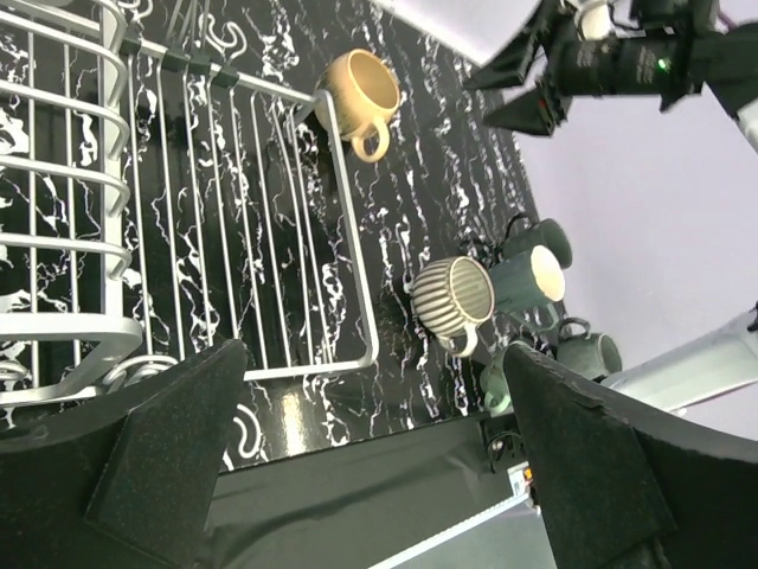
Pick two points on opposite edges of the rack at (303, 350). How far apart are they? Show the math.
Actual size ≈ 26.9 cm
Edge pixels: (29, 203), (352, 203)
Size in pixels = 352 - 29 = 323 px
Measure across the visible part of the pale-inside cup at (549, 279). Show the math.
Actual size ≈ 8.6 cm
Edge pixels: (538, 245), (557, 301)
Size in pixels = sqrt((557 - 538)^2 + (301 - 245)^2) = 59 px
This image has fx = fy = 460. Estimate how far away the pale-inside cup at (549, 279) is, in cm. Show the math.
Distance from the camera = focal length * actual size / size in pixels = 460 * 8.6 / 59 = 67.1 cm
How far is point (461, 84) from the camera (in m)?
0.918
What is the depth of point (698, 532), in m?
0.061
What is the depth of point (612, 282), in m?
0.894
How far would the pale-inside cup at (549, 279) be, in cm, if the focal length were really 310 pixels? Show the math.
Distance from the camera = focal length * actual size / size in pixels = 310 * 8.6 / 59 = 45.2 cm
